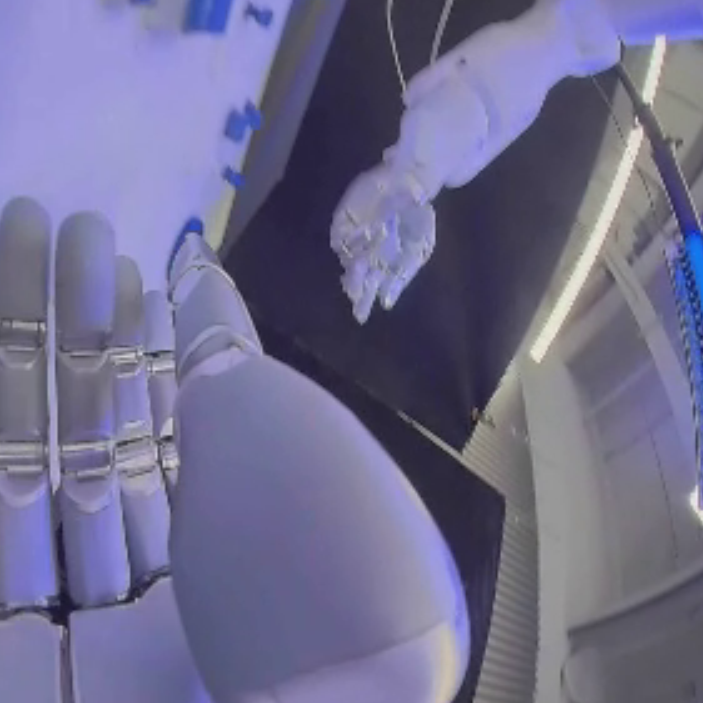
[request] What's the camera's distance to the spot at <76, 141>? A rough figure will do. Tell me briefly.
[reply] About 0.1m from the camera.
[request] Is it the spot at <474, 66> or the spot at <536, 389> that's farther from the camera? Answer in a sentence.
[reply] That would be the spot at <536, 389>.
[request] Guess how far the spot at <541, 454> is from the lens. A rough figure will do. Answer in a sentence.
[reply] I'd say 1.9m.
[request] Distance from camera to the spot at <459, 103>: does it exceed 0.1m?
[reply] yes
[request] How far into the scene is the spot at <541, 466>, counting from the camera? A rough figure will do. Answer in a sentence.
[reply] The spot at <541, 466> sits about 1.8m away.
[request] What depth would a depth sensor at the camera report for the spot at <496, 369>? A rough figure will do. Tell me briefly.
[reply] 1.2m, roughly.
